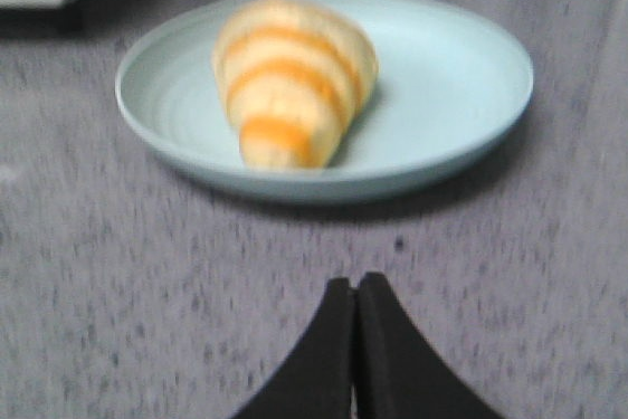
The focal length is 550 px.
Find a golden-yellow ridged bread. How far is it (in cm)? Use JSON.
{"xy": [294, 65], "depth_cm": 23.6}
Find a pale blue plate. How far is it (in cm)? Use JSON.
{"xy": [455, 79], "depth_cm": 30.9}
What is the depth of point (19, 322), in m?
0.177
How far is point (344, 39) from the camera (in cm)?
26.1
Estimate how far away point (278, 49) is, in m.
0.243
